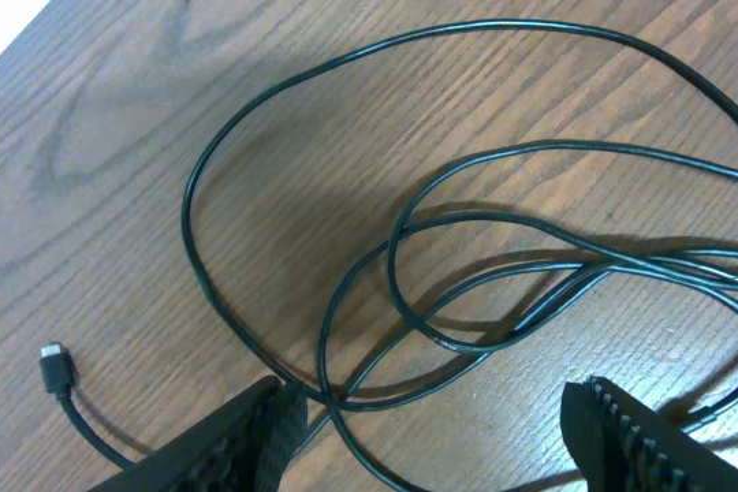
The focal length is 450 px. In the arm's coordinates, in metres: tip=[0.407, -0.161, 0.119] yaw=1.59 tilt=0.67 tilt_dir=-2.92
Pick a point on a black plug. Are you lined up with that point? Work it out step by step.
Black plug: pixel (56, 364)
Where the gripper would land if lowered straight down: (471, 367)
Gap right in the image ≈ -0.229 m
Gap up in the image ≈ -0.004 m
Image right, in the arm's axes = (cos(yaw), sin(yaw)) = (cos(1.59), sin(1.59)) = (-0.019, 1.000)
Image up, in the arm's axes = (-sin(yaw), cos(yaw)) = (-1.000, -0.019)
Move = gap right × image right + gap up × image up = -0.229 × (-0.019, 1.000) + (-0.004) × (-1.000, -0.019) = (0.008, -0.229) m
New position = tip + move = (0.407, -0.161) + (0.008, -0.229) = (0.415, -0.390) m
Distance to move = √(0.008² + (-0.229)²) = 0.229 m
Lined up (within 0.02 m)? 0.229 ≥ 0.02, so no
